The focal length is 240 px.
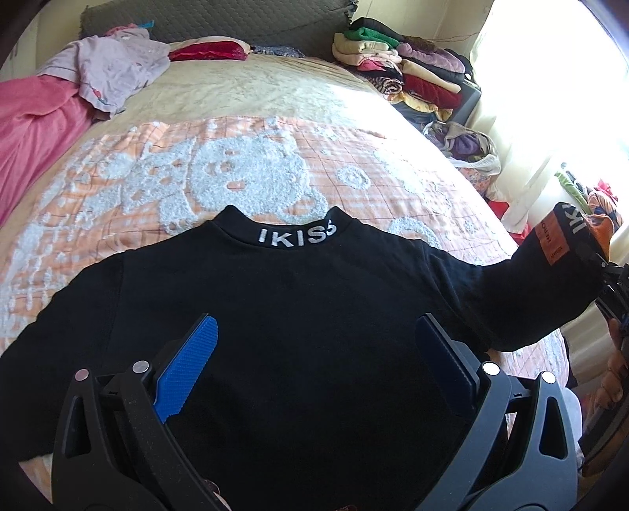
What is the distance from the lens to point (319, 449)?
14.2 centimetres

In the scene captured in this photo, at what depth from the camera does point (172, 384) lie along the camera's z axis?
2.62 inches

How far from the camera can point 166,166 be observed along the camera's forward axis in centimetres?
31.0

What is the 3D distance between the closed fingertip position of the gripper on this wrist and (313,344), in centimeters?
8.3

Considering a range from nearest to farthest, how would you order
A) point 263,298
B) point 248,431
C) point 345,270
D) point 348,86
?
point 248,431 → point 263,298 → point 345,270 → point 348,86

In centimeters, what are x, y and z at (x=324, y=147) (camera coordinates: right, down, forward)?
(2.1, -20.2, 44.7)

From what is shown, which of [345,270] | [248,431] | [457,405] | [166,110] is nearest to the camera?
[457,405]

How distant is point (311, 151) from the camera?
42.4cm

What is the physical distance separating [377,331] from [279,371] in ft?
0.338

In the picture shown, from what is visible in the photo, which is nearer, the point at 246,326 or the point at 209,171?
the point at 246,326

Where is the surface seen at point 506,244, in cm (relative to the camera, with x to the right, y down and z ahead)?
(42.9, -1.4, 41.4)

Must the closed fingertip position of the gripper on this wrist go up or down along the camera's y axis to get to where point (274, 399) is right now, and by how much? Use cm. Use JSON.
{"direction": "down", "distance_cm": 8.2}

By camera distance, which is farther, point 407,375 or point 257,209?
point 257,209

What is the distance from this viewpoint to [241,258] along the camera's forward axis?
0.234 metres

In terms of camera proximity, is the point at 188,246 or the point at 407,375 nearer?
the point at 407,375

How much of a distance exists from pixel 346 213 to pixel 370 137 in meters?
0.347

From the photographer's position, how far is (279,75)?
782 millimetres

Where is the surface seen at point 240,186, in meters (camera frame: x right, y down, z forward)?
(-0.102, -0.090, 0.319)

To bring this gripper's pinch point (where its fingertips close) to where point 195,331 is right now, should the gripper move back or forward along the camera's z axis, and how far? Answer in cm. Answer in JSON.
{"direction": "back", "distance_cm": 3.9}

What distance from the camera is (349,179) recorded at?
396mm

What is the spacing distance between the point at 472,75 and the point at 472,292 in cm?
204.4

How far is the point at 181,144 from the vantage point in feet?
1.157

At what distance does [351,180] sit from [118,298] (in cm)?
36.9

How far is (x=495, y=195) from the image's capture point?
4.170ft

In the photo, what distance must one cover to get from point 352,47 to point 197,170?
1553 mm

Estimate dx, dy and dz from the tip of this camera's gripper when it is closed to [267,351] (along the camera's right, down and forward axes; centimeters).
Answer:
(-3.8, 4.9, 5.6)

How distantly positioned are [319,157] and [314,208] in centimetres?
14.0
